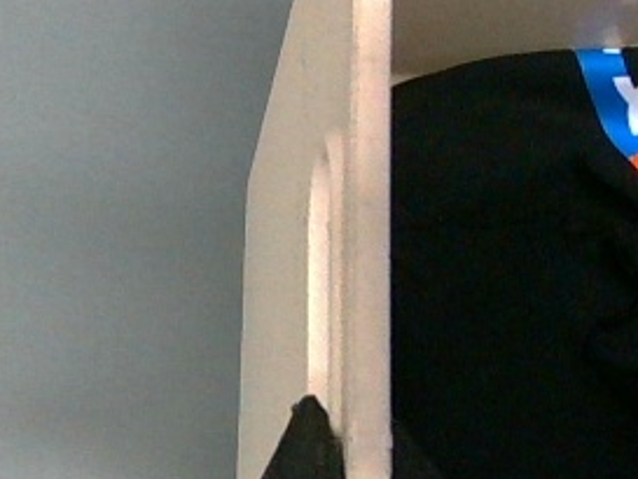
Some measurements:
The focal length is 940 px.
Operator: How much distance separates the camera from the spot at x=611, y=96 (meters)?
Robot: 0.309 m.
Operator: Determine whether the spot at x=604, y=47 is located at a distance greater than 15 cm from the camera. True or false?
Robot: True.
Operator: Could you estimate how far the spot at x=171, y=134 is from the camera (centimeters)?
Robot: 39.0 cm.
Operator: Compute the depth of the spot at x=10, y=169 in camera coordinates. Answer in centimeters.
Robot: 37.5 cm.
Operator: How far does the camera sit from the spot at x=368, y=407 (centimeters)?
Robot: 7.9 cm.
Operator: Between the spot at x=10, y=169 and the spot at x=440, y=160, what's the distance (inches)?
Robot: 7.1 in.
